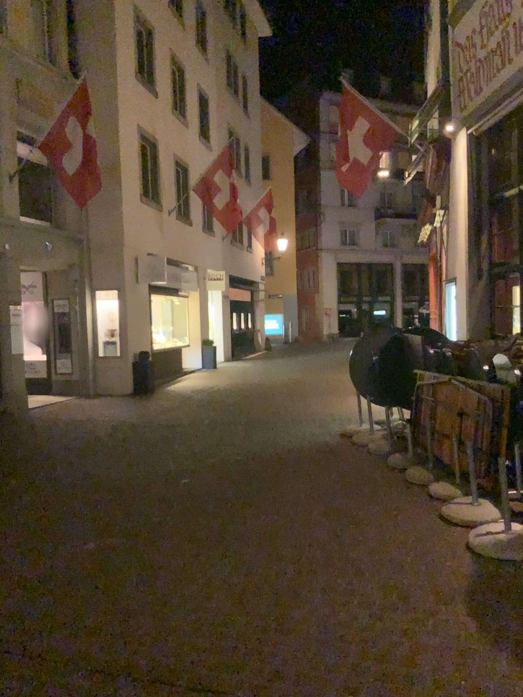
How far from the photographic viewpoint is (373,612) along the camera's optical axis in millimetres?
2896

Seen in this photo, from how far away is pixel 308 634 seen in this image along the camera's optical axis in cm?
277

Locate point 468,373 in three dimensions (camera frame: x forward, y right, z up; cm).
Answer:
(473, 169, -26)

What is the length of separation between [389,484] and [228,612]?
2243mm

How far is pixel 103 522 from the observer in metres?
4.59

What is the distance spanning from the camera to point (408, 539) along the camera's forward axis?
3.75 m

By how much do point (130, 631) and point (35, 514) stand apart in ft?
7.67

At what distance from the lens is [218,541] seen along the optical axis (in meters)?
4.01

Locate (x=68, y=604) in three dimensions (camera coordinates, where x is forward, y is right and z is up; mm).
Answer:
(3324, -1099, -1507)

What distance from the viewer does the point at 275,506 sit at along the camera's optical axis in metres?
4.64

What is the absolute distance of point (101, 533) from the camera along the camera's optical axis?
437 cm

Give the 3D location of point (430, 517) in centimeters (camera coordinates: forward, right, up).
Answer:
(409, 120, -124)

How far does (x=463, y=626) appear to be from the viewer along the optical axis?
2.70 meters

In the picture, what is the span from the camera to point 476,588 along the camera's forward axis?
304cm

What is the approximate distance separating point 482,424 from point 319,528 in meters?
1.48
